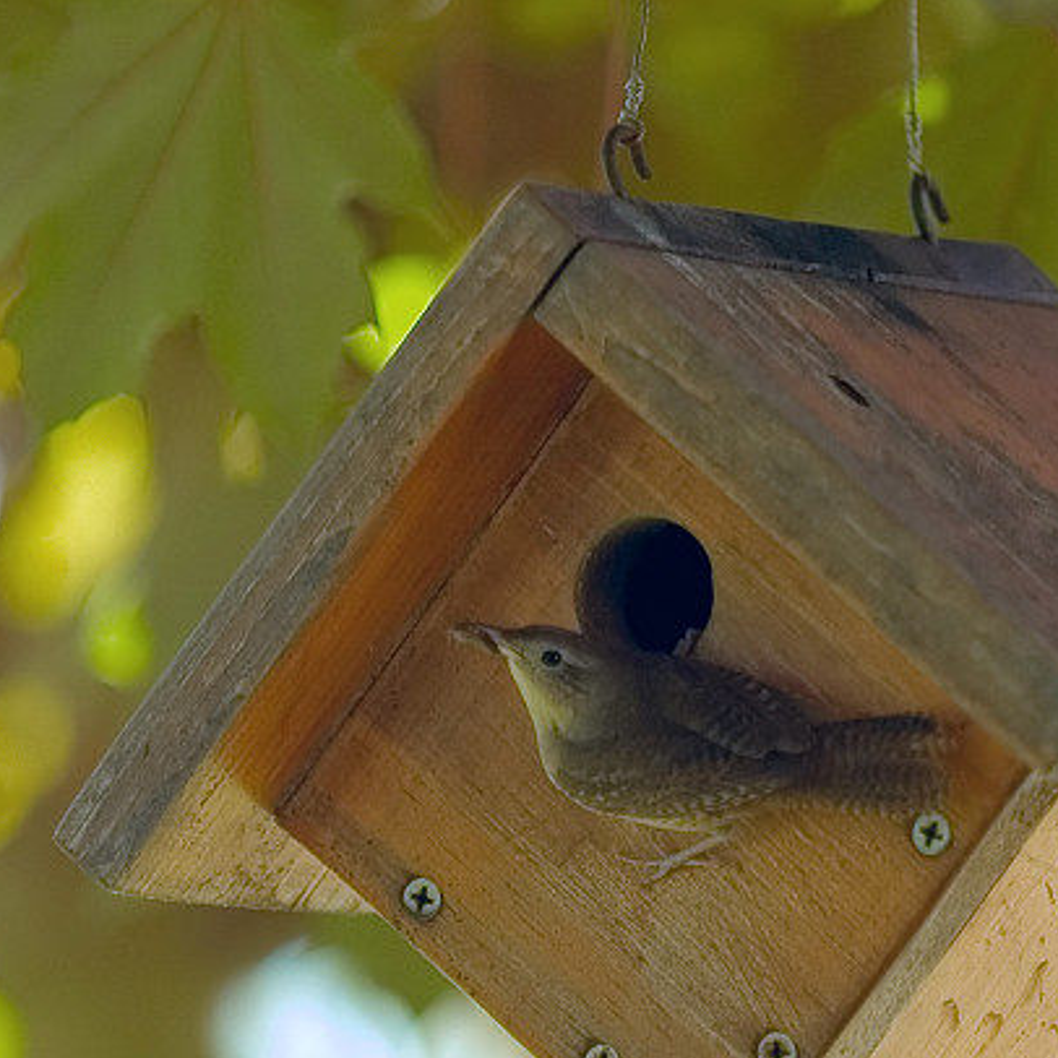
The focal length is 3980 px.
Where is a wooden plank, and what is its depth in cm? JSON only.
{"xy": [1038, 532], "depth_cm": 85.6}
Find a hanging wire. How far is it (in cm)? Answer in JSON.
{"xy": [913, 110], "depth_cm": 95.0}
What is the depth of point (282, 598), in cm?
90.1
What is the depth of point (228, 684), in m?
0.911
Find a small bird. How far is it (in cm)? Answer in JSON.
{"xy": [702, 738], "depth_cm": 87.9}
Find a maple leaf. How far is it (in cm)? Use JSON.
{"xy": [183, 191], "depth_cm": 103.6}
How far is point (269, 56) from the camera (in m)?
1.055
